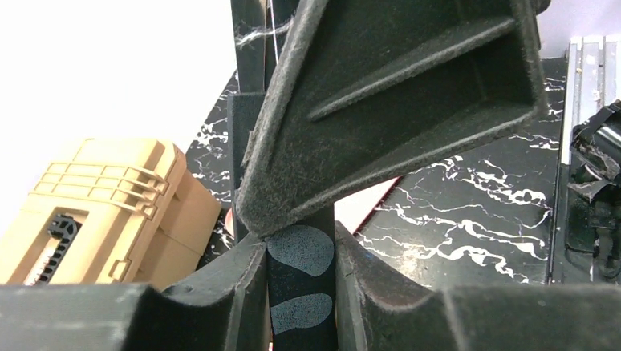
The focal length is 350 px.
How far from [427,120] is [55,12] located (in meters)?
0.706

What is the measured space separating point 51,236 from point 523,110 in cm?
57.2

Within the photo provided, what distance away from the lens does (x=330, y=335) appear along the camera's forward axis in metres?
0.125

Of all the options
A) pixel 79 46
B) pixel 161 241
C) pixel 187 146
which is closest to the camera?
pixel 161 241

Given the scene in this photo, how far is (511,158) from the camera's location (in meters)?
0.531

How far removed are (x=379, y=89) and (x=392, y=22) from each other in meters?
0.015

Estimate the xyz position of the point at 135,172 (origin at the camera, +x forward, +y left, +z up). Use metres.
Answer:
(0.474, 0.240, 0.004)

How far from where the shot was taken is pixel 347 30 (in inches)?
2.99

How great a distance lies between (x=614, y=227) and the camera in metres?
0.428

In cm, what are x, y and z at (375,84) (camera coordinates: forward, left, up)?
(8.0, -1.5, 2.1)

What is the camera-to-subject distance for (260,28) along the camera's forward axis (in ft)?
0.393

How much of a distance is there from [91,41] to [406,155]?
71.5 centimetres

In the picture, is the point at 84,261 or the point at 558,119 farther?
the point at 558,119

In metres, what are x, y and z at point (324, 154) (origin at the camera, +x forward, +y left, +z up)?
(0.089, -0.004, 0.005)

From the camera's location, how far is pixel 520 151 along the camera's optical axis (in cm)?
53.3

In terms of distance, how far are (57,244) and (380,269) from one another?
0.535 m

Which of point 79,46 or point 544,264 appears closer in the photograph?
point 544,264

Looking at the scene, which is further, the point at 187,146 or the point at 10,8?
the point at 187,146

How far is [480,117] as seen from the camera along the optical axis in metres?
0.087

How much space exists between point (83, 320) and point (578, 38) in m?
0.785

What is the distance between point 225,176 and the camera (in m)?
0.709

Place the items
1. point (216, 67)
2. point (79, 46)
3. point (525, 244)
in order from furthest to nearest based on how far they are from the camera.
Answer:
point (216, 67), point (79, 46), point (525, 244)

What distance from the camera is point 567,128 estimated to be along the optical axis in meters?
0.526
